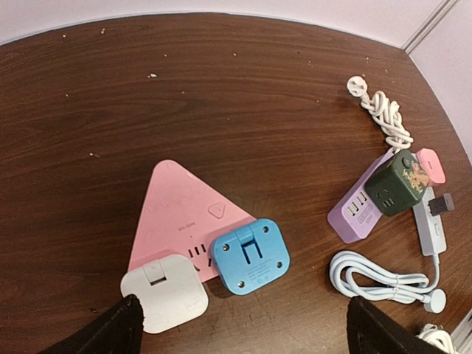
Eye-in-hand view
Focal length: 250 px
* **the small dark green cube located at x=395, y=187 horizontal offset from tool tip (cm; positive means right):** 17.2
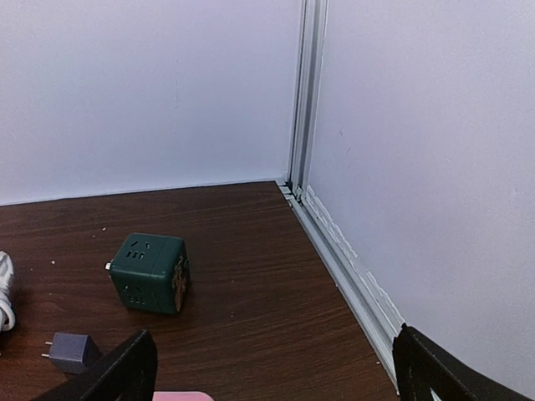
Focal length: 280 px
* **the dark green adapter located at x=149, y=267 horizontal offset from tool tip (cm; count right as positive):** -10.2
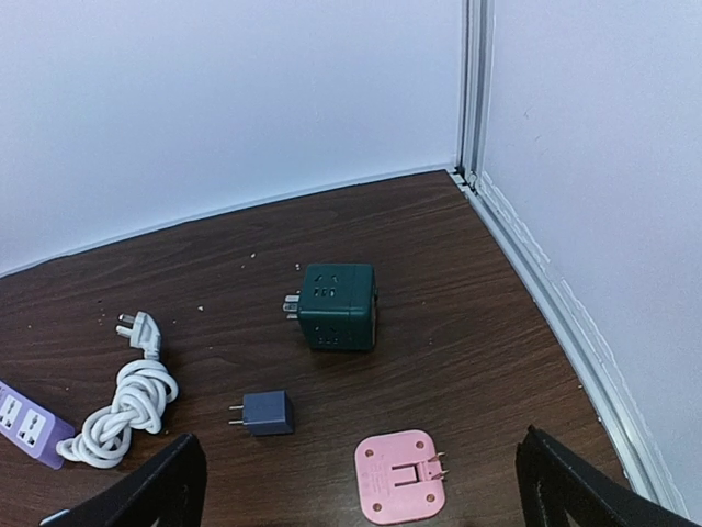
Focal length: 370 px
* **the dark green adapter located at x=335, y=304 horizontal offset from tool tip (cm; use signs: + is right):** -1.8
